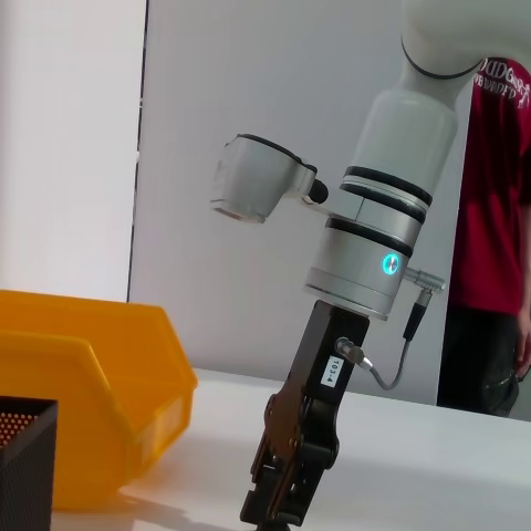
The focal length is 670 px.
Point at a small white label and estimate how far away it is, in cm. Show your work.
Location: (330, 376)
Edges: (327, 385), (336, 357)
Apparent size = √((336 − 327)² + (385 − 357)²) = 29 px
Physical size ≈ 1.7 cm
Depth = focal length × physical size ÷ apparent size = 670 × 1.7 ÷ 29 = 39.3 cm
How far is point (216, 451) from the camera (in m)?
0.582
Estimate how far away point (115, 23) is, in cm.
77.2
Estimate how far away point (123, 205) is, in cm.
83.4
